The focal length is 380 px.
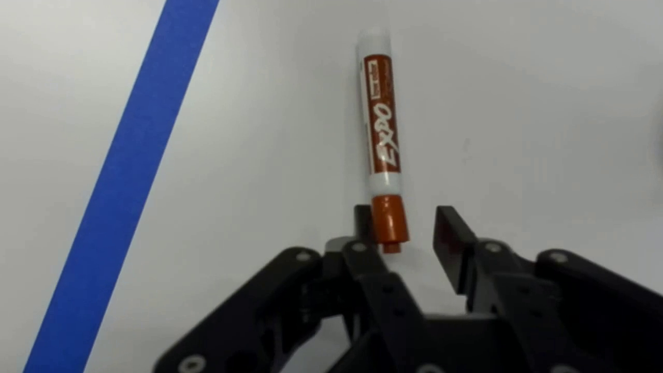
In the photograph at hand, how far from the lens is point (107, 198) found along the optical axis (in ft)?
0.60

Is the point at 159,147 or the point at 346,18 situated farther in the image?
the point at 346,18

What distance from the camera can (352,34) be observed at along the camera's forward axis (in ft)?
0.71

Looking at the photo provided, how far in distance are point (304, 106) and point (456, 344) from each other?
0.15 metres

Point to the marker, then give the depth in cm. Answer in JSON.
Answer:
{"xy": [382, 114], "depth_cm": 18.6}

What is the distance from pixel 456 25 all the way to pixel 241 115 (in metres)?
0.14

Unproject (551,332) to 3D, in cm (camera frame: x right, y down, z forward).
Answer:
(4.6, 3.1, 8.0)

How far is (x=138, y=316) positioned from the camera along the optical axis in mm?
183

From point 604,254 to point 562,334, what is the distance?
22.1cm

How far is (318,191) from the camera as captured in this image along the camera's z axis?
20.8cm

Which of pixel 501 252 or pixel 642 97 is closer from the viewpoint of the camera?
pixel 501 252

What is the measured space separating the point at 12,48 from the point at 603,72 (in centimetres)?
34.5

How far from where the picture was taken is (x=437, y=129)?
0.23 meters

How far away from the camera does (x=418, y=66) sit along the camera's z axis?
227 millimetres

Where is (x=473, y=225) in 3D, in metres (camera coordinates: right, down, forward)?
(0.085, 0.023, 0.232)

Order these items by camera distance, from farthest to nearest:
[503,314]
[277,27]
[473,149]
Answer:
[473,149] → [277,27] → [503,314]

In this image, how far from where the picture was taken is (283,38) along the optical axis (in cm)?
20.7

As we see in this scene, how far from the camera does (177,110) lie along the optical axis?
0.630ft
